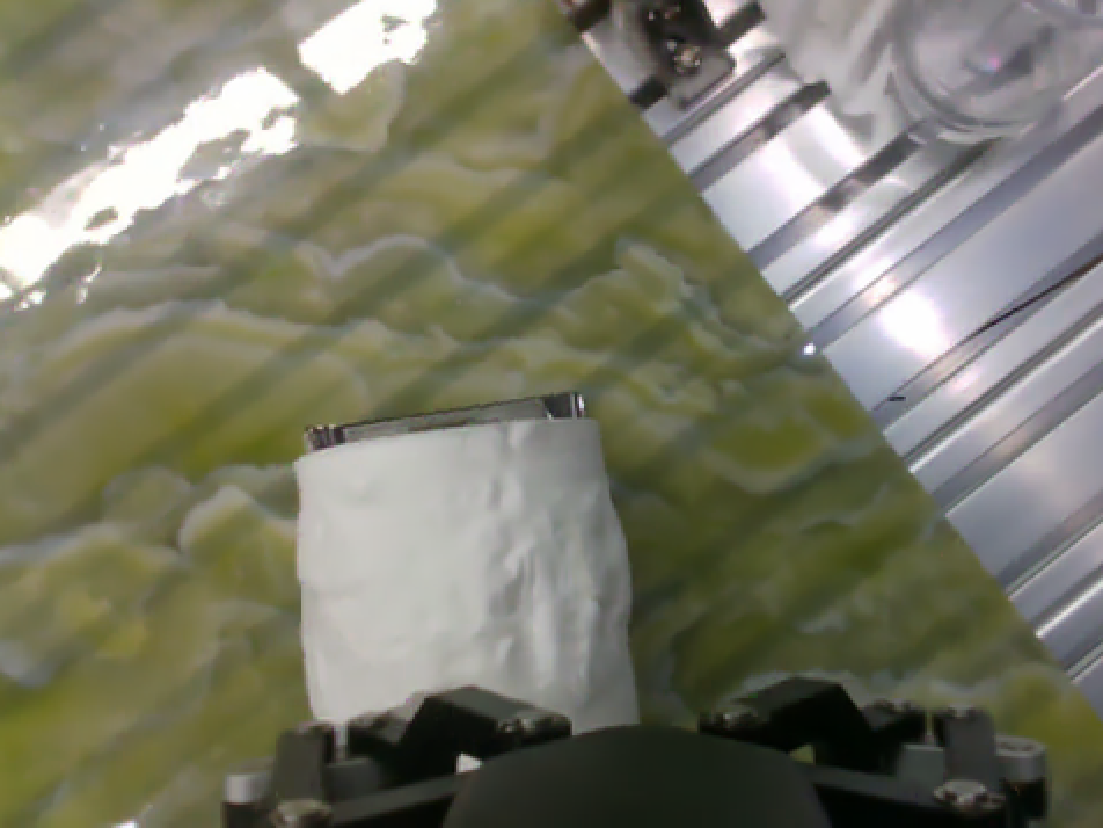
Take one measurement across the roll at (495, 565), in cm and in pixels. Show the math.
Real size: about 9.6 cm
Endpoints: (300, 579), (626, 557)
Apparent size = sqrt((626 - 300)^2 + (579 - 557)^2) = 327 px
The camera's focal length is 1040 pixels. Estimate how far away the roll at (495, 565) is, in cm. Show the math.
Depth = focal length * real size / apparent size = 1040 * 9.6 / 327 = 30.5 cm
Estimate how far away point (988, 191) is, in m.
0.418
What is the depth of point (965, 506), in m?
0.408
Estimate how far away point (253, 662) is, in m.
0.397
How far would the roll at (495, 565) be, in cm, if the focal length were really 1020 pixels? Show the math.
Depth = focal length * real size / apparent size = 1020 * 9.6 / 327 = 29.9 cm
